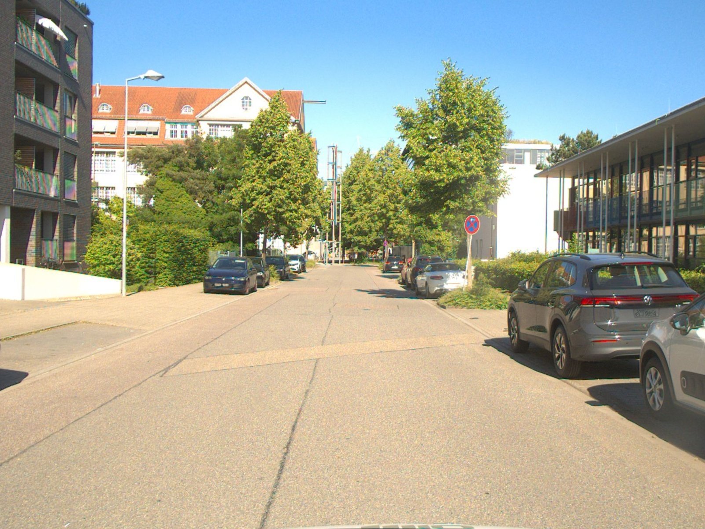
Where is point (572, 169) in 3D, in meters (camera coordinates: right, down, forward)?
(13.88, -5.70, 44.41)

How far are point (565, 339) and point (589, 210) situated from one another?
33772 mm

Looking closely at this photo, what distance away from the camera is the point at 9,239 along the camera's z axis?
1176 inches

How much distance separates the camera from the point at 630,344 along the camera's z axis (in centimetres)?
879

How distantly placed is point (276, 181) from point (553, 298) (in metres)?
30.1

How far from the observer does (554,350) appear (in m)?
10.2

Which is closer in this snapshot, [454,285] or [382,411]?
[382,411]

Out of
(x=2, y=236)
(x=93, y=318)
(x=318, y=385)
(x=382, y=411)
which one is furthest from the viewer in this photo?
(x=2, y=236)

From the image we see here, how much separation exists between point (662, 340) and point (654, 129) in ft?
84.3

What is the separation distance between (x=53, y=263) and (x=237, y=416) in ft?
81.8

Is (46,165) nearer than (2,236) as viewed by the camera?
No

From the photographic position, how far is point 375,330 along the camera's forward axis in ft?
51.5

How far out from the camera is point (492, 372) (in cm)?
1005

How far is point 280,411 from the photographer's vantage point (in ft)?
23.8

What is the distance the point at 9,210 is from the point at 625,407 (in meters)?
28.3

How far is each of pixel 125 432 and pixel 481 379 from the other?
4.74m

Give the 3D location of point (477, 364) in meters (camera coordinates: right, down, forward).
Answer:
(1.91, 1.45, 10.83)

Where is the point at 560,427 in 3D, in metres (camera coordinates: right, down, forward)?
(1.98, 1.48, 6.70)

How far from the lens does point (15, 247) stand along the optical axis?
32.2 meters

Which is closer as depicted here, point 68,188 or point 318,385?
point 318,385

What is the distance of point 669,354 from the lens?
6775 mm

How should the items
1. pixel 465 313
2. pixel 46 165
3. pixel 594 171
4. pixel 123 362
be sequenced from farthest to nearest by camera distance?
pixel 594 171 → pixel 46 165 → pixel 465 313 → pixel 123 362

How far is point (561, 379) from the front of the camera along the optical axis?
9.58 meters
